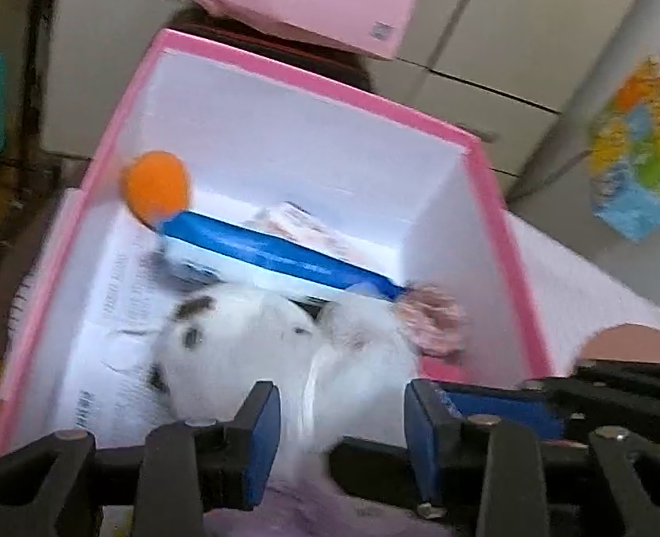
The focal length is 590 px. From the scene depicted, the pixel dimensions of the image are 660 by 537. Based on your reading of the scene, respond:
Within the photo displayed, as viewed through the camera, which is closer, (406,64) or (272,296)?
(272,296)

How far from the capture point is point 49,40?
0.928 m

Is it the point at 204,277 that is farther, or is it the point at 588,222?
the point at 588,222

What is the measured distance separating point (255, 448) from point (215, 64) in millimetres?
265

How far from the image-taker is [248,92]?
0.339m

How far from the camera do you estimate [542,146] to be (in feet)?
4.309

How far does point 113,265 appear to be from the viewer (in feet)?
1.066

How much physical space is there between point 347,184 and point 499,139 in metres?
0.967

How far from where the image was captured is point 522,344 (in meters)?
0.270

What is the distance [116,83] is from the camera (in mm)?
1018

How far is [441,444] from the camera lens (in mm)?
108

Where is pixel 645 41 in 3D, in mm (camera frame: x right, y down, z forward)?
(630, -452, 1007)

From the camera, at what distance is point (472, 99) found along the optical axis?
45.91 inches

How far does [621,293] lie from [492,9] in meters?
0.698

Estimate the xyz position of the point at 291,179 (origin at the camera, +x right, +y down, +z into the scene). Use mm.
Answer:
(-25, -58, 386)

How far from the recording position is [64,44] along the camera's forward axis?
0.938 m

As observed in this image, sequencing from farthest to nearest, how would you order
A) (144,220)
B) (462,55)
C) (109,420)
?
(462,55) → (144,220) → (109,420)

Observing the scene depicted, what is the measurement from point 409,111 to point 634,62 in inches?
36.88

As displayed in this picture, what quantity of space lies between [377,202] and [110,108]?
83.7 centimetres

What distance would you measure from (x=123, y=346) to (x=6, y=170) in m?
1.043

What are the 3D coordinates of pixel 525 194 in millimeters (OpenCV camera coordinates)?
(465, -176, 1357)

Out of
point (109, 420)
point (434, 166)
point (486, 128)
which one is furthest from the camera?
point (486, 128)

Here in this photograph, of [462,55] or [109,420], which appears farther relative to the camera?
[462,55]
